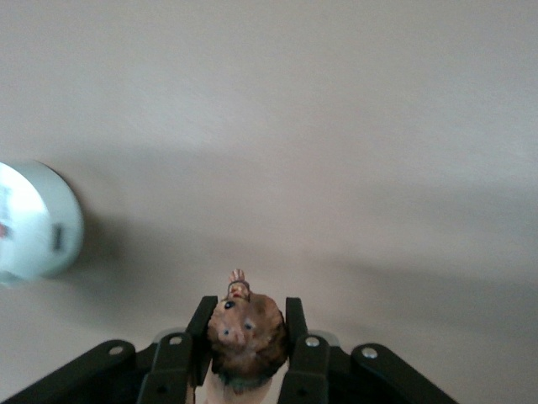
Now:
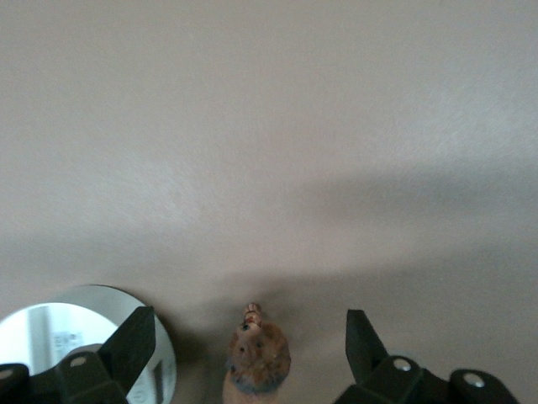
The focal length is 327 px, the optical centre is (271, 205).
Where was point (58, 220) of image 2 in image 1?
[24, 109]
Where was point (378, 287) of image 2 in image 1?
[222, 220]
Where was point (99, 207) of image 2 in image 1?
[52, 108]
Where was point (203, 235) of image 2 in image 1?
[115, 148]
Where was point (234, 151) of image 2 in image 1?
[148, 93]
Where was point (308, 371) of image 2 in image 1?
[163, 263]
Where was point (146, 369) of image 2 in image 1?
[50, 223]
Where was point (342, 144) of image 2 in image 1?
[222, 108]
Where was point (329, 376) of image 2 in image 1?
[175, 270]
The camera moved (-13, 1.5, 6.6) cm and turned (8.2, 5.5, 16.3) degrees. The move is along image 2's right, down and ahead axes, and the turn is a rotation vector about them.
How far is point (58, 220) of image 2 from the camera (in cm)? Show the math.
In image 1: (24, 109)
Lens distortion: small
Corrected for the turn = (24, 109) rotated by (-8.2, -5.5, -16.3) degrees = (-36, 233)
Parallax in x = -36 - 58 = -94 px
Pixels from centre = -36 - 271 = -307 px
Depth = (focal length × move right - pixels from centre × move ahead) / parallax = (327 × (-13) - (-307) × 6.6) / (-94) = (-4251 - (-2026.2)) / (-94) = -2224.8 / (-94) = 23.7 cm
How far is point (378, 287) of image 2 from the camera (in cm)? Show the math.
In image 1: (222, 220)
Lens distortion: small
Corrected for the turn = (222, 220) rotated by (-8.2, -5.5, -16.3) degrees = (202, 286)
Parallax in x = 202 - 378 = -176 px
Pixels from centre = 202 - 271 = -69 px
Depth = (focal length × move right - pixels from centre × move ahead) / parallax = (327 × (-13) - (-69) × 6.6) / (-176) = (-4251 - (-455.4)) / (-176) = -3795.6 / (-176) = 21.6 cm
